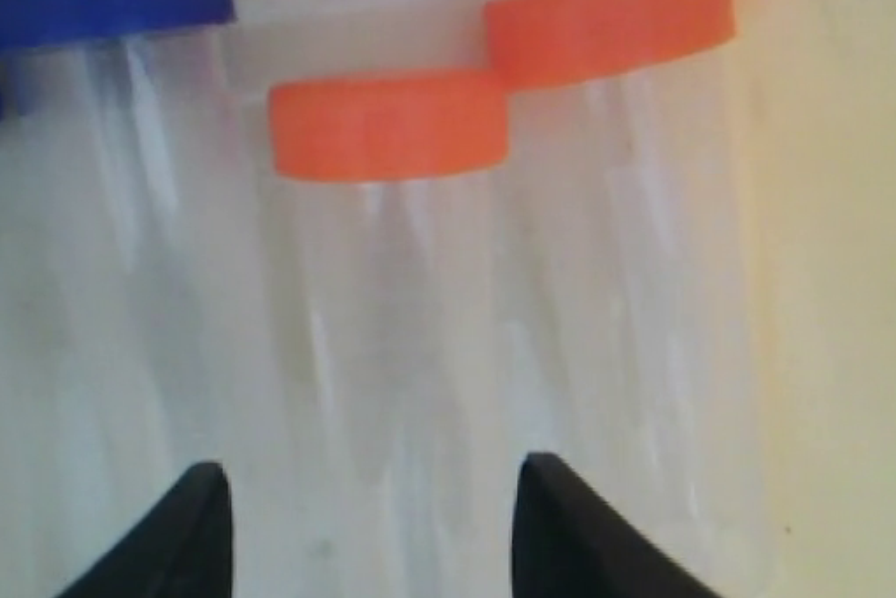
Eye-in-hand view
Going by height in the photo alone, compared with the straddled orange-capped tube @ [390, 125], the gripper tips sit lower.
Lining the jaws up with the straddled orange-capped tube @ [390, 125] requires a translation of 0.3 cm to the right and 5.0 cm up.
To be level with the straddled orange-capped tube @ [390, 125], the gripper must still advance 2.8 cm.
